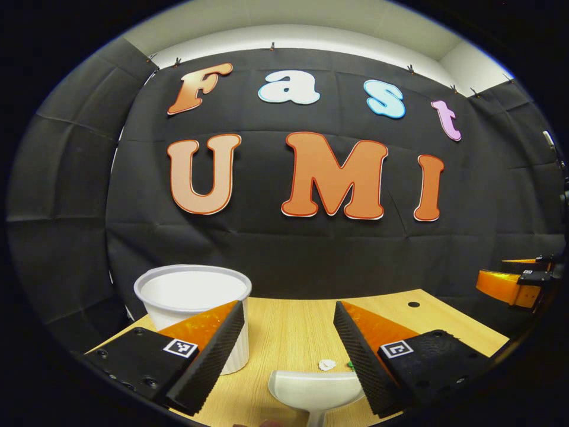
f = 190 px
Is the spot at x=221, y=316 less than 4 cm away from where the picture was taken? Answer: No
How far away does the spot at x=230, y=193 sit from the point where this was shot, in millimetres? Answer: About 492 mm
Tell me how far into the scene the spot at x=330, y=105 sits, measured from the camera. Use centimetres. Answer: About 48.1 cm
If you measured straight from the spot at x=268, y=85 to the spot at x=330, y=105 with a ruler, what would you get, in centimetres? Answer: About 21.7 cm
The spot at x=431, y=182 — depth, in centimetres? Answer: About 46.7 cm
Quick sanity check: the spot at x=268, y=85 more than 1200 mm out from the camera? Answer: No
